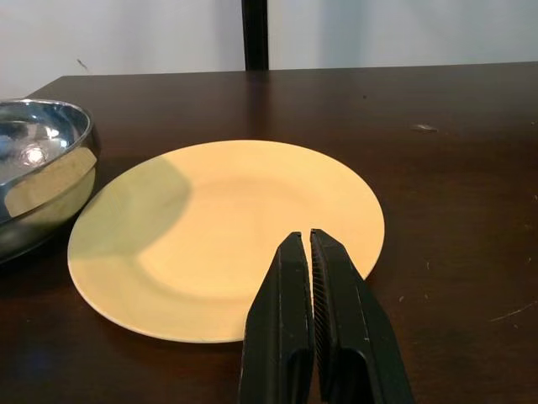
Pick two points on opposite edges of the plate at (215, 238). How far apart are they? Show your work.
True size ≈ 20.7 cm
Edges: (88, 303), (351, 170)
Apparent size = √((351 − 88)² + (303 − 170)²) = 295 px
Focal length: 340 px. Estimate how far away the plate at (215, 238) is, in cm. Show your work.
Distance from the camera = focal length × true size / apparent size = 340 × 20.7 / 295 = 23.9 cm
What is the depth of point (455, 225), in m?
0.251
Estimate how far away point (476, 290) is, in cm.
20.2
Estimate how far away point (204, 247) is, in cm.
23.8
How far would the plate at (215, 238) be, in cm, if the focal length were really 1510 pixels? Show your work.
Distance from the camera = focal length × true size / apparent size = 1510 × 20.7 / 295 = 106.0 cm
